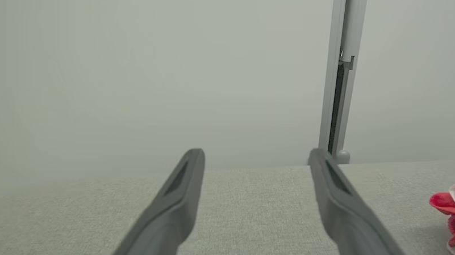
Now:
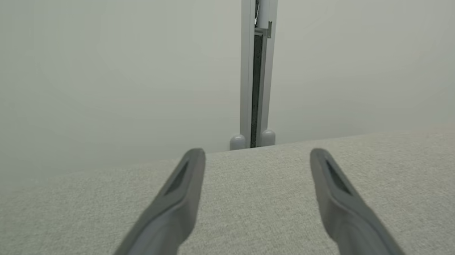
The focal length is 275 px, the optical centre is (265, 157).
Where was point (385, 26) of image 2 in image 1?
out of view
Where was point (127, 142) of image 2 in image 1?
[224, 152]
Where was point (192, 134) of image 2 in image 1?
[276, 148]
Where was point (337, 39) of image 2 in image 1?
[415, 71]
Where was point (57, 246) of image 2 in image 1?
[213, 217]
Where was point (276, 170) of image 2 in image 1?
[360, 183]
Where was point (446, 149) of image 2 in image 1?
out of view
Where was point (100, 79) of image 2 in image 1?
[212, 100]
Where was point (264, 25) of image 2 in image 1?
[347, 59]
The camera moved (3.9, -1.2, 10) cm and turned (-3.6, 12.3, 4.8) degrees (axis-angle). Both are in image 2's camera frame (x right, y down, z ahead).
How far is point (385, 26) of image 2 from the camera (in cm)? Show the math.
In image 1: out of view, so can't triangulate
Depth by eye ≈ 72.9 cm
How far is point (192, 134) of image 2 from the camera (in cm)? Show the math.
In image 1: (276, 148)
Lens distortion: small
Without the rotation = (276, 148) rotated by (3.6, -12.3, -4.8) degrees = (215, 132)
Disparity in x = 215 - 192 = 23 px
Pixels from centre = 215 - 265 = -50 px
Depth = (focal length · move right - pixels from centre · move ahead) / disparity = (275 · 3.9 - (-50) · 10) / 23 = (1072.5 - (-500)) / 23 = 1572.5 / 23 = 68.4 cm
